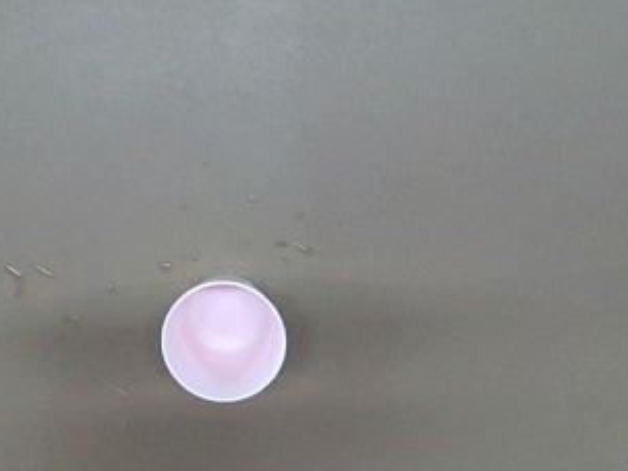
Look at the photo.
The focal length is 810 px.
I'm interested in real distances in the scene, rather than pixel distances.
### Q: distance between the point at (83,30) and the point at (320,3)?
approximately 160 mm

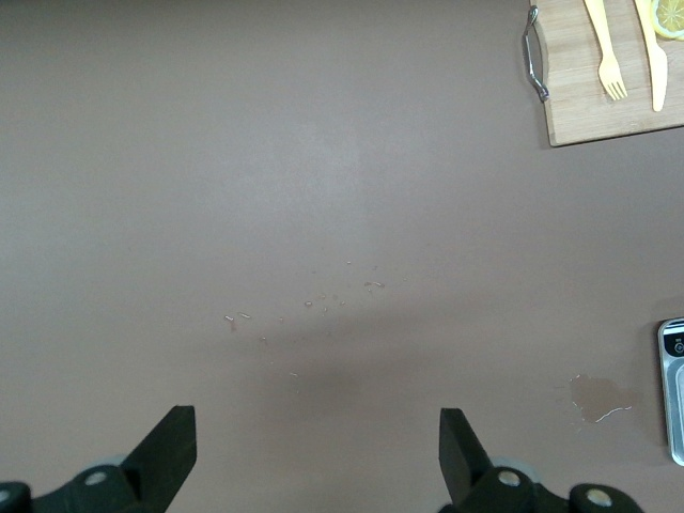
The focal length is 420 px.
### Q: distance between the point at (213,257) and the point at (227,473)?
approximately 299 mm

